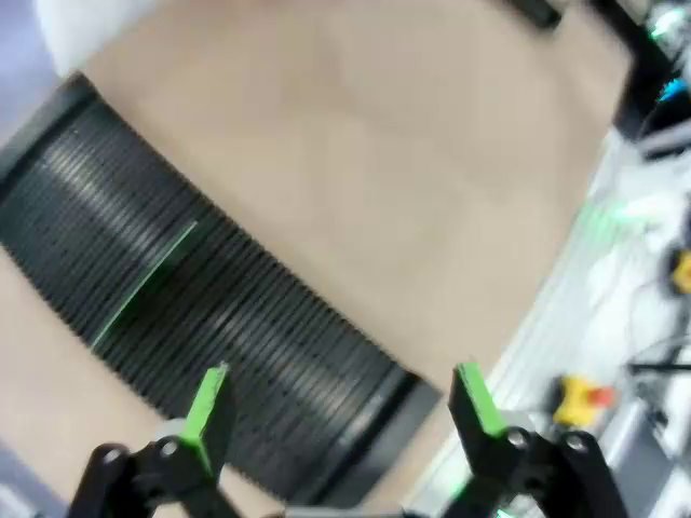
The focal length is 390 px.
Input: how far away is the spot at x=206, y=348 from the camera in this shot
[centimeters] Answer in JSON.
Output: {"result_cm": 32.1}
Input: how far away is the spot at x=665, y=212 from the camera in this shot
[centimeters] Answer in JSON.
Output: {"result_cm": 64.1}
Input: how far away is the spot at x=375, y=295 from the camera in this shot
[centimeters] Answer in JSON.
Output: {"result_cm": 39.4}
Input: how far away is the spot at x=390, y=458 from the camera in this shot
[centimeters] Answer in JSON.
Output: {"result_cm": 32.6}
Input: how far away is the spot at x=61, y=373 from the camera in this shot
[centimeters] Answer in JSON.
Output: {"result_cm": 28.8}
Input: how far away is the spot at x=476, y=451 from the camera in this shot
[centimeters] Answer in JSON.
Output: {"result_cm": 10.4}
